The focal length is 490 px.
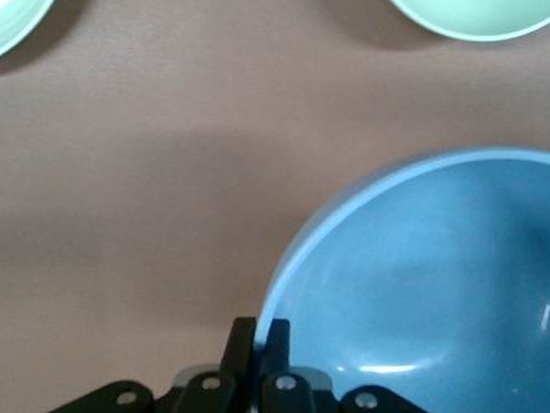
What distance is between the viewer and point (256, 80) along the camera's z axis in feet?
1.002

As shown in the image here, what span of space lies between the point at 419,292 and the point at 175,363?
22.7 cm

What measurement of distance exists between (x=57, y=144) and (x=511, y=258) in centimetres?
27.6

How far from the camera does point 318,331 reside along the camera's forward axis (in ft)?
0.636

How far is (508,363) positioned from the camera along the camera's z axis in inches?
7.52

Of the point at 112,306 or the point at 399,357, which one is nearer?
the point at 399,357

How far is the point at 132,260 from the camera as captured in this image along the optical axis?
34.0 cm

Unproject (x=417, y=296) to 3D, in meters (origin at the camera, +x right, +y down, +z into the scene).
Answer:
(0.058, 0.036, 0.197)

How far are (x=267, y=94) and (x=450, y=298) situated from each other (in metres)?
0.174

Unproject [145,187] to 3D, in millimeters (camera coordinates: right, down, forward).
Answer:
(-86, -13, 326)

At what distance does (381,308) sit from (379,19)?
187 millimetres

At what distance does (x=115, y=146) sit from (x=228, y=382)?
0.763 ft

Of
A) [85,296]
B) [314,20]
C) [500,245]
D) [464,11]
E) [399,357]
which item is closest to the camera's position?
[500,245]

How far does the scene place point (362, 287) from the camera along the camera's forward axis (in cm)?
19.4

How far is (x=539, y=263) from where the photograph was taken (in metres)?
0.180

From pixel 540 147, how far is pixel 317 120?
15.1 centimetres

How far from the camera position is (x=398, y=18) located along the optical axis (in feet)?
0.965

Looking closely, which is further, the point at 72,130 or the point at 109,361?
the point at 109,361

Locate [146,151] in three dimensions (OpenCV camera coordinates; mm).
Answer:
(-84, -36, 319)

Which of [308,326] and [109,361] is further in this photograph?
[109,361]

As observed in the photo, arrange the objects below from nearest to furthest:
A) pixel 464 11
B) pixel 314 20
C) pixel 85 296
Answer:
pixel 464 11 < pixel 314 20 < pixel 85 296

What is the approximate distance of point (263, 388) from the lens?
0.392 ft

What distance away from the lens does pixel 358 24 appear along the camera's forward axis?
0.968 ft
